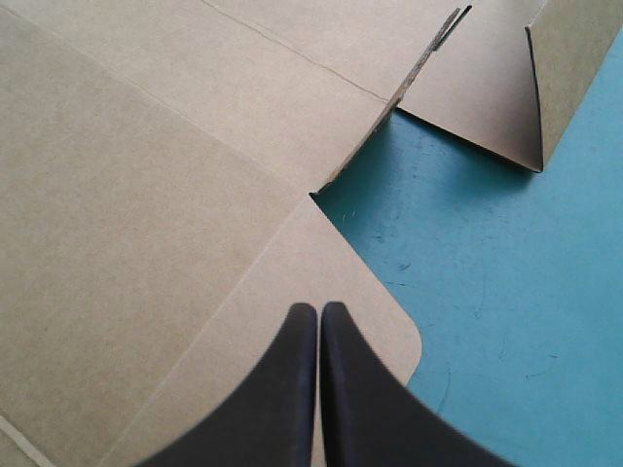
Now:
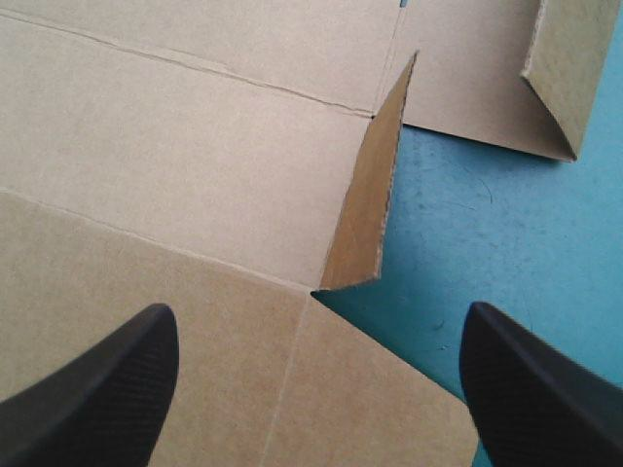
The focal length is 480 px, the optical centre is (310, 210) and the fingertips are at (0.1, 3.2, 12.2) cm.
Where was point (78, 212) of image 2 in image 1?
[137, 84]
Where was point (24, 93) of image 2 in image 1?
[132, 8]
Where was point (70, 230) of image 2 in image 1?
[123, 92]
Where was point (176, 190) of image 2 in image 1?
[225, 98]
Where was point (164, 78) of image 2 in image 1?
[244, 36]
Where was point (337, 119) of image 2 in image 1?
[367, 99]
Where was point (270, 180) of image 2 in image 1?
[302, 116]
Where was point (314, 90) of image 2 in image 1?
[355, 79]
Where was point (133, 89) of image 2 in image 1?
[218, 34]
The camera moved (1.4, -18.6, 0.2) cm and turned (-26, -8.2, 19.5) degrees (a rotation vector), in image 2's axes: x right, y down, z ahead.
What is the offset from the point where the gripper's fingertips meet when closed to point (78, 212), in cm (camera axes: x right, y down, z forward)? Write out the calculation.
Match in image 1: (137, 84)
Lens distortion: small
Corrected for the turn = (137, 84) rotated by (26, 8.2, -19.5) degrees = (104, -108)
Disparity in y = -108 - 212 = -320 px
Pixels from centre = -108 - 210 = -318 px
Depth = (focal length * move down - pixels from centre * move ahead) / disparity = (480 * (-18.6) - (-318) * 0.2) / (-320) = (-8928 - (-63.6)) / (-320) = -8864.4 / (-320) = 27.7 cm
Right of the camera = (x - centre x) * depth / focal length = (78 - 310) * 27.7 / 480 = -13.4 cm
Down from the camera = (y - centre y) * depth / focal length = (212 - 210) * 27.7 / 480 = 0.1 cm
From the fingertips = (right, down, depth) - fingertips = (-13.4, 0.1, 27.7) - (0.1, 3.2, 12.2) = (-13.5, -3.1, 15.5) cm
Between the fingers? no
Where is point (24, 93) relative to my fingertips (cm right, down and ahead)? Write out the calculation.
Match in image 1: (132, 8)
Lens distortion: small
Corrected for the turn = (132, 8) rotated by (26, 8.2, -19.5) degrees = (48, -211)
Disparity in y = -211 - 93 = -304 px
Pixels from centre = -211 - 210 = -421 px
Depth = (focal length * move down - pixels from centre * move ahead) / disparity = (480 * (-18.6) - (-421) * 0.2) / (-304) = (-8928 - (-84.2)) / (-304) = -8843.8 / (-304) = 29.1 cm
Right of the camera ≈ -17.1 cm
Down from the camera ≈ -7.0 cm
From the fingertips = (right, down, depth) - fingertips = (-17.1, -7.0, 29.1) - (0.1, 3.2, 12.2) = (-17.2, -10.2, 16.9) cm
Between the fingers? no
